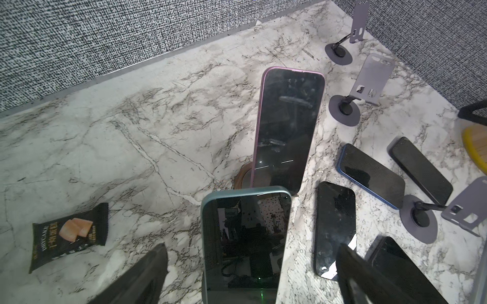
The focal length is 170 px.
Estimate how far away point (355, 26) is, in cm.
41.6
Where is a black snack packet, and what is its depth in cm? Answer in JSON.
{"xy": [65, 235], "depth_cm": 20.4}
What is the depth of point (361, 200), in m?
0.328
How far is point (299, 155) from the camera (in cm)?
20.7
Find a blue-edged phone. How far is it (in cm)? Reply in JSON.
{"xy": [246, 215], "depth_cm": 12.7}
